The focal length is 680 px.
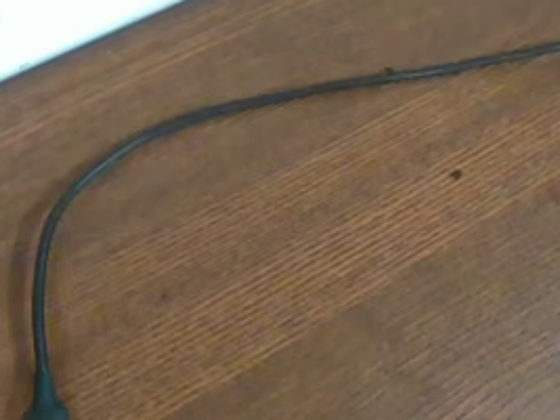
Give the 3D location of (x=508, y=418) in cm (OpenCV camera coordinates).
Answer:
(8.3, 7.6, 24.5)

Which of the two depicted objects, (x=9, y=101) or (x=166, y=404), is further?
(x=9, y=101)

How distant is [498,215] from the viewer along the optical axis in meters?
0.27

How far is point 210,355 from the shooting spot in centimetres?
24.7

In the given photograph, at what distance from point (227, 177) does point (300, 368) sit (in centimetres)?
7.9

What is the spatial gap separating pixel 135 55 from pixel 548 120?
176mm

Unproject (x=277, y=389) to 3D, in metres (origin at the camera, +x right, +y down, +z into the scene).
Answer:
(-0.001, 0.064, 0.245)

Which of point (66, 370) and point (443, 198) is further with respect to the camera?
point (443, 198)

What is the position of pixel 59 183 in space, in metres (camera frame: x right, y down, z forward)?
(-0.084, -0.010, 0.266)

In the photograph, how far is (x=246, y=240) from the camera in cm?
26.2

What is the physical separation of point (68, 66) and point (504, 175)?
0.604ft

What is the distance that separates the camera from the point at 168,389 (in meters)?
0.24

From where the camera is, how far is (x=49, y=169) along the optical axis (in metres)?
0.27

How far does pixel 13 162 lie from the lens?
0.27 meters

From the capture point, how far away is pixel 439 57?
0.29 m

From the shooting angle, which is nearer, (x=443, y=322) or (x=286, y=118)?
(x=443, y=322)

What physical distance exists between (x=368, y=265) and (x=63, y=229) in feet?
0.38

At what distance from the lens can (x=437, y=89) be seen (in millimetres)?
287

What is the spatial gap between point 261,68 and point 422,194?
0.280 ft

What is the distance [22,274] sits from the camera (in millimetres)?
254
